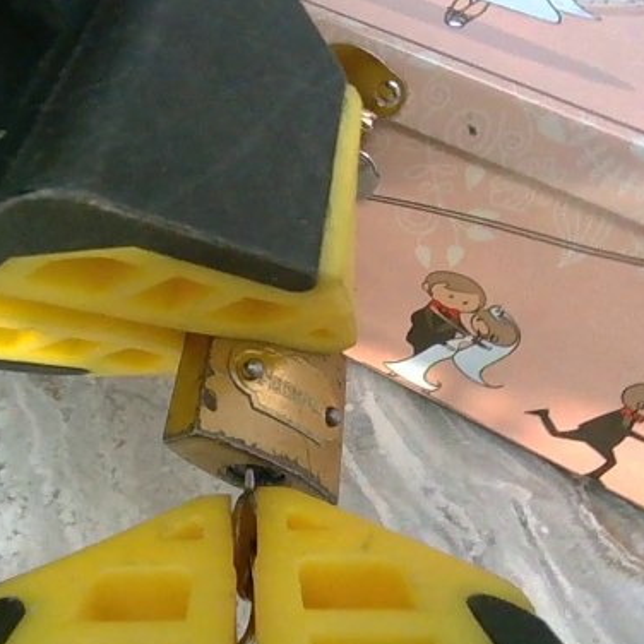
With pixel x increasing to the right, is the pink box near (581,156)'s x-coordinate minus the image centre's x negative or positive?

positive

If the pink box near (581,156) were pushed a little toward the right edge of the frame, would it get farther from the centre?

yes

